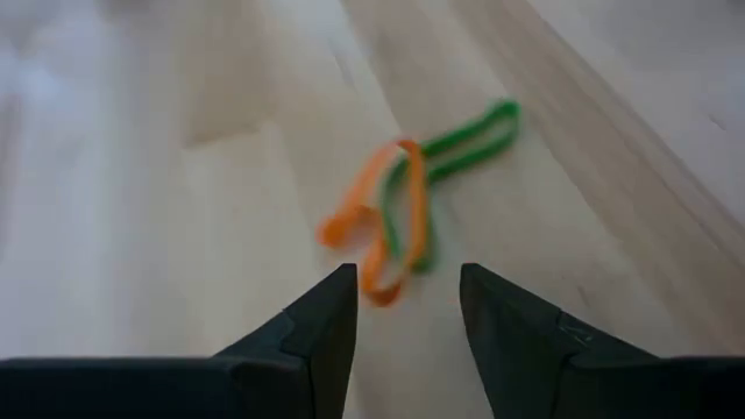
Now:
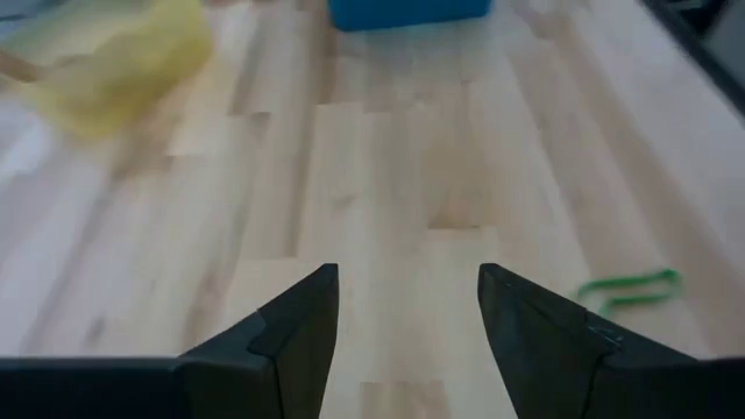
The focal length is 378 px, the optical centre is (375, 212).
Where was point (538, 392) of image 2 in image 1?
on the gripper
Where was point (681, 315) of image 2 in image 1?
[533, 157]
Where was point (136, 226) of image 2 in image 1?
out of view
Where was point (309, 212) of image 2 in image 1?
[22, 179]
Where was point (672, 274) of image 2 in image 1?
[512, 107]
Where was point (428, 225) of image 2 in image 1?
[187, 143]
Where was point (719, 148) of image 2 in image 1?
out of view
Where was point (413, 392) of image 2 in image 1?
hidden
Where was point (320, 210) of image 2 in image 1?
[39, 170]
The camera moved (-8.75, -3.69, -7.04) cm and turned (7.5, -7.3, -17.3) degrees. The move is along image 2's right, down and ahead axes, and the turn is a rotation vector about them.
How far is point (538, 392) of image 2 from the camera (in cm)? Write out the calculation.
Same point in image 1: it moves with the camera, so can't triangulate
Estimated depth ≈ 7.5 cm
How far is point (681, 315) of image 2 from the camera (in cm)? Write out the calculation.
Same point in image 1: (533, 157)
Lens distortion: small
With the camera's turn undone = (533, 157) rotated by (-7.5, 7.3, 17.3) degrees = (594, 264)
Disparity in x = 594 − 681 = -87 px
Pixels from centre = 594 − 375 = 219 px
Depth = (focal length × move right − pixels from centre × move ahead) / disparity = (378 × (-8.75) − 219 × (-7.04)) / (-87) = (-3307.5 − (-1541.76)) / (-87) = -1765.74 / (-87) = 20.3 cm
